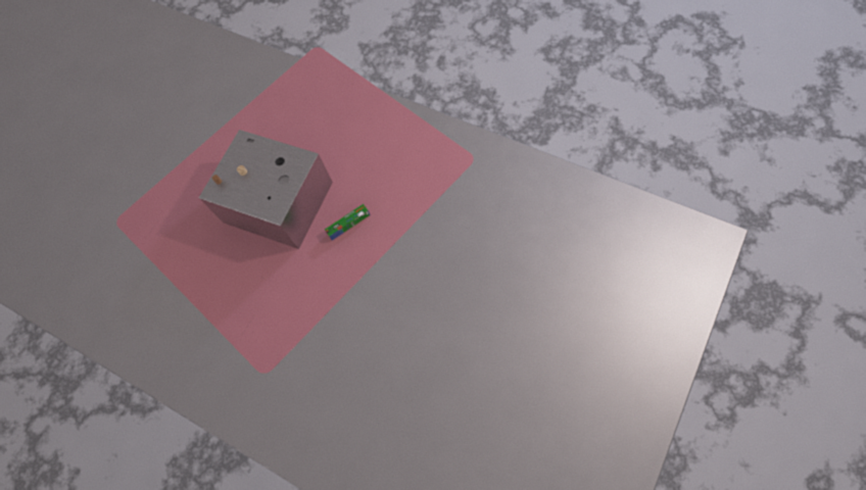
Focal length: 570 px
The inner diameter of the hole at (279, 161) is 0.014 m.
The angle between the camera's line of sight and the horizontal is 66 degrees.
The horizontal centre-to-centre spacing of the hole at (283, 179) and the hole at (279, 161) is 0.030 m.
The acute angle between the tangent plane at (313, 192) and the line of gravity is 0 degrees.
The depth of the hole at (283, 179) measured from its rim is 0.004 m.
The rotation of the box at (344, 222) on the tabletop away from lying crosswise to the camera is 35 degrees.
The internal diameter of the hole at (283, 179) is 0.015 m.
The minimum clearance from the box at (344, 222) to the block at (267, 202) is 0.028 m.
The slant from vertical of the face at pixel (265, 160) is 90 degrees.
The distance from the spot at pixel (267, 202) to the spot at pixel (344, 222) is 0.106 m.
